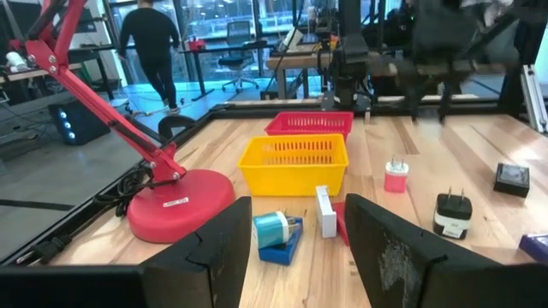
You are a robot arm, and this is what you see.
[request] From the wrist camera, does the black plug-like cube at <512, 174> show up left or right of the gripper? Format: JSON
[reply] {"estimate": "right"}
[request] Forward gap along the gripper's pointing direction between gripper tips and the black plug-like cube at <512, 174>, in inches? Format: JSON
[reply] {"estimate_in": 9.8}
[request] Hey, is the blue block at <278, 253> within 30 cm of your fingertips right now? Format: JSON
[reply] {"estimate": true}
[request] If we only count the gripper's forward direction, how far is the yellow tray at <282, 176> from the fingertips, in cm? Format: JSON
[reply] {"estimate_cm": 25.4}
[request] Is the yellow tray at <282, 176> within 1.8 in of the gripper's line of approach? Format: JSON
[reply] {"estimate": false}
